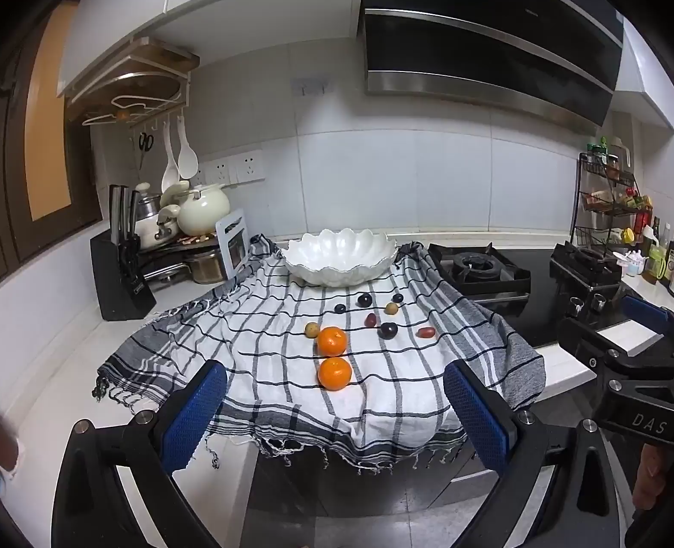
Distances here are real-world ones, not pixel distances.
* **d(the spot at (379, 363), the spot at (362, 95)):** 0.678m
* **est. distance the spot at (535, 295) to the spot at (235, 286):** 0.720m
* **camera depth of the spot at (362, 95):** 0.613m
* **distant one of the spot at (250, 389), the spot at (235, 286):** the spot at (235, 286)
* **the spot at (186, 431) range from camera:** 0.068m
* **camera range to the spot at (535, 295):** 0.476m
* **depth of the spot at (278, 380):** 0.347m
* **measured depth of the spot at (379, 363):** 0.370m
